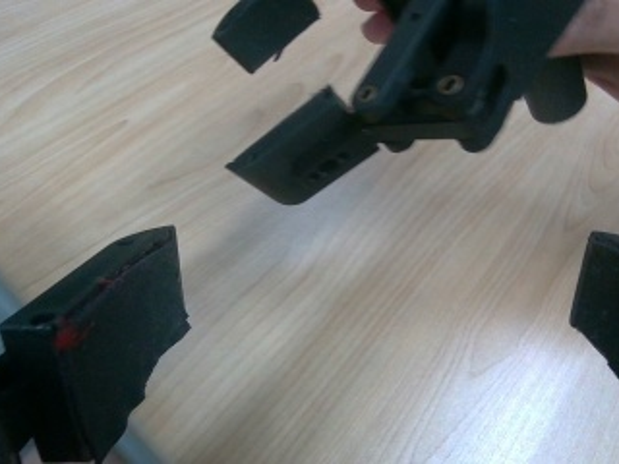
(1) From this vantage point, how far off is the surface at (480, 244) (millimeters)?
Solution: 268 mm.
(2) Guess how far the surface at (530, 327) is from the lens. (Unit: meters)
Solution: 0.242 m.
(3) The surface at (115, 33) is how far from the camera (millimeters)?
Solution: 347 mm.
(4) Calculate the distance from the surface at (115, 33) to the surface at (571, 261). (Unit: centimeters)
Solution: 38.5 cm.
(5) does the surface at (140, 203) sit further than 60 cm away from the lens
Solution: No.
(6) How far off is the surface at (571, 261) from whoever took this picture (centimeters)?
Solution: 26.4 cm.
